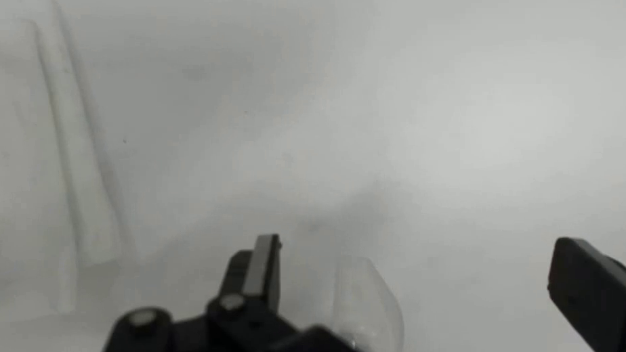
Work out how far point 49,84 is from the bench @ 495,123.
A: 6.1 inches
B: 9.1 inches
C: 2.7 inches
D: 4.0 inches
B
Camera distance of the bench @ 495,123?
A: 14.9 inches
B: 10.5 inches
B
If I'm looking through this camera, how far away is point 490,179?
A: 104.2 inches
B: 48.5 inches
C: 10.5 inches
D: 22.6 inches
C
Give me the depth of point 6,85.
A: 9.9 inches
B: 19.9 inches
A
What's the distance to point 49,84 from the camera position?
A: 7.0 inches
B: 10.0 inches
B
